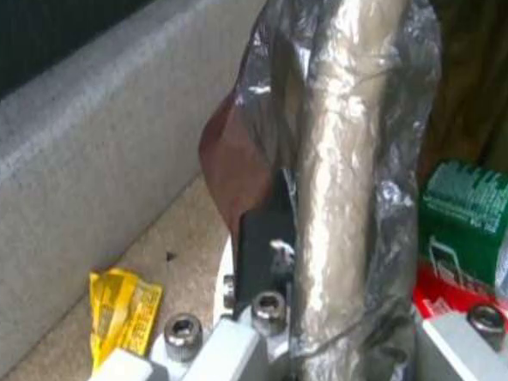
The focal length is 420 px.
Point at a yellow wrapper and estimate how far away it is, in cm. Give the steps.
Position in the image: (124, 311)
Opposite edges: (91, 319), (157, 318)
Apparent span = sqrt((157 - 91)**2 + (319 - 318)**2) = 66 px
True span ~ 6.1 cm
Depth = focal length * true span / apparent span = 420 * 6.1 / 66 = 38.8 cm
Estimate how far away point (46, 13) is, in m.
0.255
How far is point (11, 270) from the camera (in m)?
0.319
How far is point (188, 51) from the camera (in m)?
0.327
